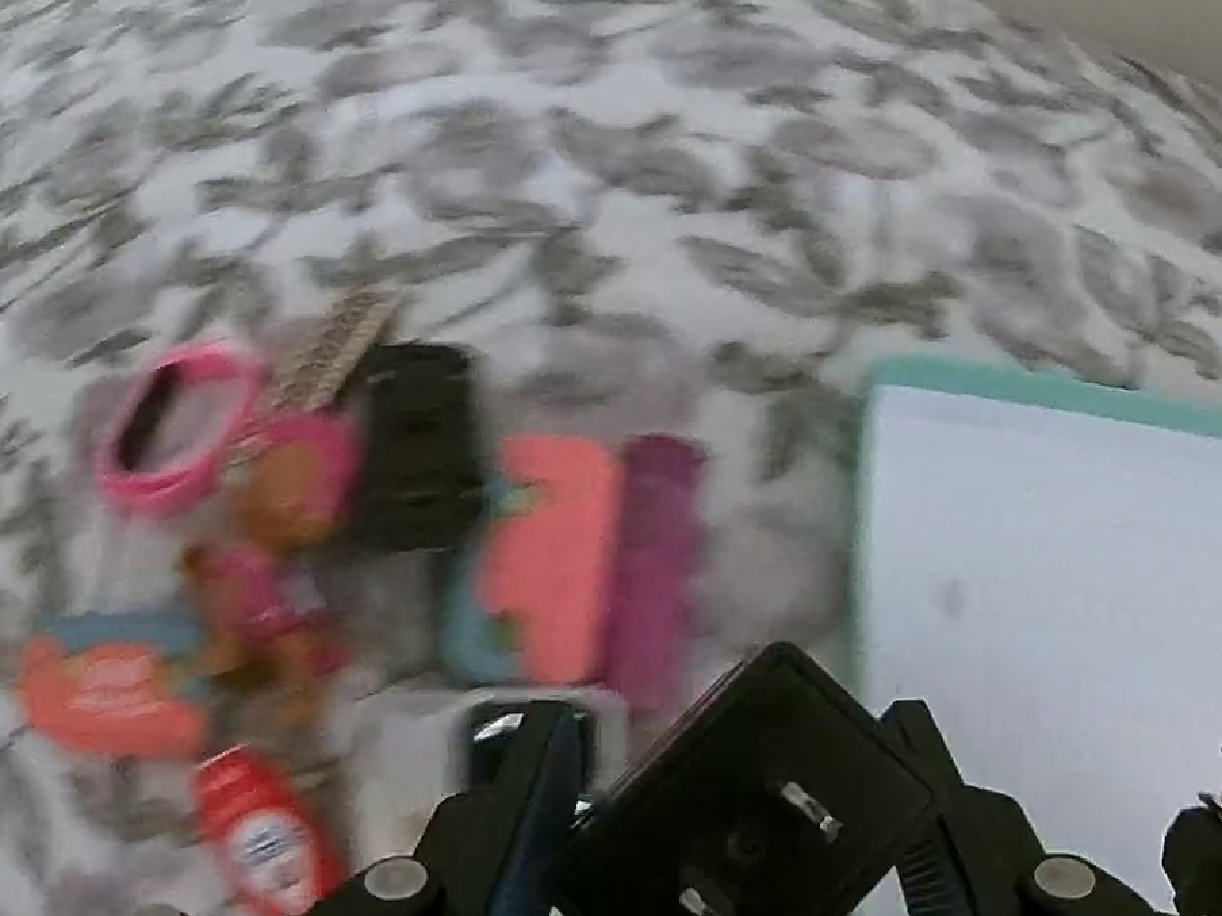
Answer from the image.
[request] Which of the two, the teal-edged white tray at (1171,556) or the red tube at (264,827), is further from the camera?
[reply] the teal-edged white tray
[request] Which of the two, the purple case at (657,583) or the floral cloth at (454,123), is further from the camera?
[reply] the floral cloth
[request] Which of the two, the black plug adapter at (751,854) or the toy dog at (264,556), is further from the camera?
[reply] the toy dog
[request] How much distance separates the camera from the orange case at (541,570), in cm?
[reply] about 21.5 cm
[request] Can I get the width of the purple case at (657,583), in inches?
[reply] about 0.9 in
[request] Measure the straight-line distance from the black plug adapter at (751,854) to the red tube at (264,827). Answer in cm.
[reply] about 15.3 cm
